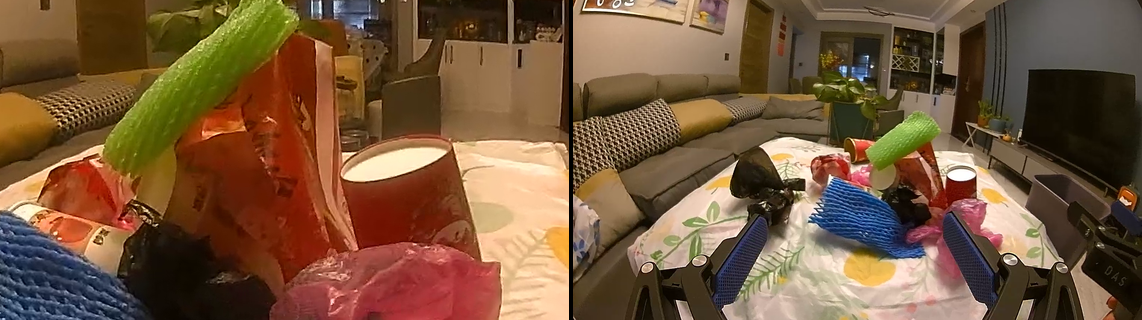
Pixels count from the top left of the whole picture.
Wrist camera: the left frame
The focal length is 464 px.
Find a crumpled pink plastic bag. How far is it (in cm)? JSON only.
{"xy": [402, 305], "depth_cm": 13.2}
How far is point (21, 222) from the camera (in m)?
0.191
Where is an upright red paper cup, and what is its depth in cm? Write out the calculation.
Position in the image: (408, 200)
Endpoints: (352, 220), (465, 190)
Apparent size = √((465 − 352)² + (220 − 190)²) = 117 px
Actual size ≈ 5.0 cm
Distance from the camera = focal length × actual size / apparent size = 464 × 5.0 / 117 = 19.8 cm
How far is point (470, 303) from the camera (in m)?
0.142
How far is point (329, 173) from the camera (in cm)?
23.5
